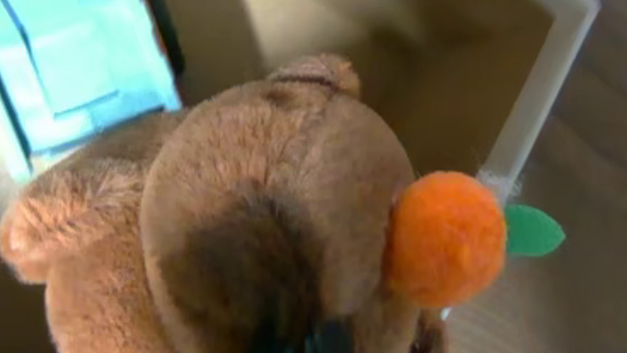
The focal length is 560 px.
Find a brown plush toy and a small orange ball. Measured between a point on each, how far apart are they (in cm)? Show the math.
Brown plush toy: at (201, 229), depth ≈ 8.7 cm
Small orange ball: at (447, 225), depth ≈ 8.9 cm
Difference in the image plane ≈ 3.9 cm
Depth difference = 8.9 − 8.7 = 0.2 cm
Distance = √(difference in the image plane² + depth difference²) = √(3.9² + 0.2²) = 3.9 cm
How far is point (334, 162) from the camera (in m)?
0.089
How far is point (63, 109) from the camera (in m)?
0.146
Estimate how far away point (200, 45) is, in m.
0.213
